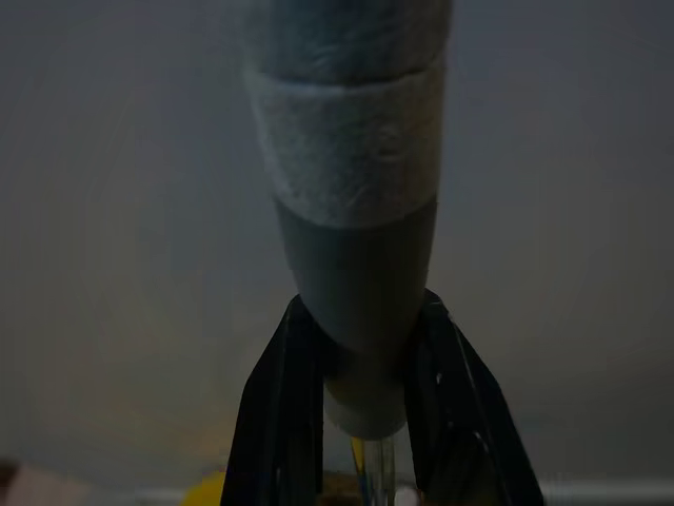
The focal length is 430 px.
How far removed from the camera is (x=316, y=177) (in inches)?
2.16

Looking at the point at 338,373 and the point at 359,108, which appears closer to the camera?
the point at 359,108

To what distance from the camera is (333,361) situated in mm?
82

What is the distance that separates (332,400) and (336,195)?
2.25 inches

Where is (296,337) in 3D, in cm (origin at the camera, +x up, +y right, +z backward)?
(-1.5, -0.8, -7.6)

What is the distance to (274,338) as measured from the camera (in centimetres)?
7.9

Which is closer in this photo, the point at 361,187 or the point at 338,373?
the point at 361,187

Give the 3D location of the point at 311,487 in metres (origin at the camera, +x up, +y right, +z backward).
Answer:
(-0.039, -0.005, -0.071)

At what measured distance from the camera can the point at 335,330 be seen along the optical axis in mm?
74

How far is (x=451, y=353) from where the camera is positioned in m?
0.075

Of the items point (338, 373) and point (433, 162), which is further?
point (338, 373)

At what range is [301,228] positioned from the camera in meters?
0.061

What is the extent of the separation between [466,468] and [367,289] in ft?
0.104

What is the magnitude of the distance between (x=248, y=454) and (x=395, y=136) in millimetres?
49

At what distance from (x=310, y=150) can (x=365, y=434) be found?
0.261ft

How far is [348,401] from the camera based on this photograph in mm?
92

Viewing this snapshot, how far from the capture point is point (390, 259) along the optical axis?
0.199ft

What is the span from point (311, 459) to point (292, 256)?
3.3 cm

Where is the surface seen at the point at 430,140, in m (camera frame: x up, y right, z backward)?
(0.014, 0.012, -0.056)

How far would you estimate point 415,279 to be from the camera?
6.8 centimetres
